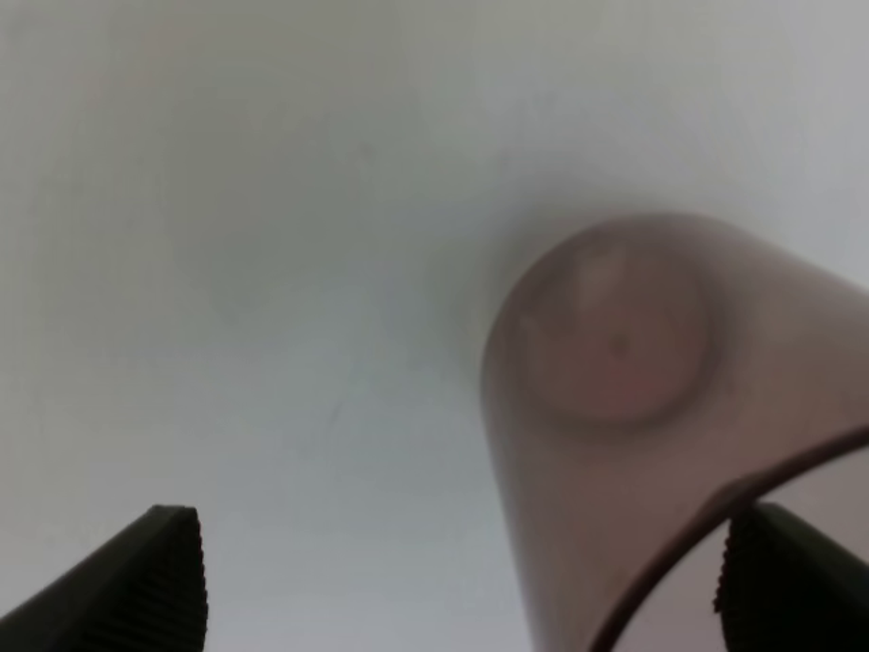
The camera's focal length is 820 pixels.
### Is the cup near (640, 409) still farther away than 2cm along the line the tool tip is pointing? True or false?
true

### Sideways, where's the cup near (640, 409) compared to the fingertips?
right 1.5in

